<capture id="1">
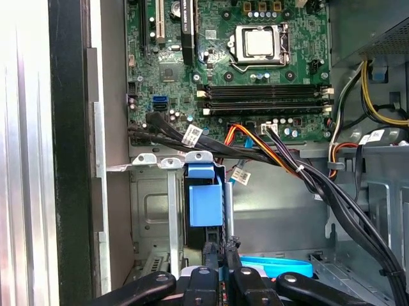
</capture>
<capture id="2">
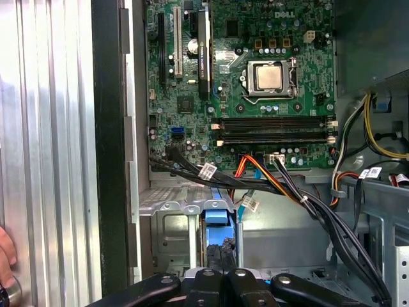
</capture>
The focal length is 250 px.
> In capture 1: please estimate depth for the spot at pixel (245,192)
The spot at pixel (245,192) lies at roughly 32 centimeters from the camera.
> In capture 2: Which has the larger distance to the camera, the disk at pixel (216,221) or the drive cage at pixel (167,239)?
From the camera's viewpoint, the farther of the disk at pixel (216,221) and the drive cage at pixel (167,239) is the drive cage.
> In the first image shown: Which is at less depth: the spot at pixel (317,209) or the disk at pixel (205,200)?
Of the spot at pixel (317,209) and the disk at pixel (205,200), the camera is closer to the disk at pixel (205,200).
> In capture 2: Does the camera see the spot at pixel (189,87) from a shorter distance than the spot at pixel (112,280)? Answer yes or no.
no
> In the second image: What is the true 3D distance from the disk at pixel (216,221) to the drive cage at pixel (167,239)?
As the crow flies, the disk at pixel (216,221) to the drive cage at pixel (167,239) is 18 centimeters.
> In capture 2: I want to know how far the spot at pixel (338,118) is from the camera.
The spot at pixel (338,118) has a depth from the camera of 34 centimeters.
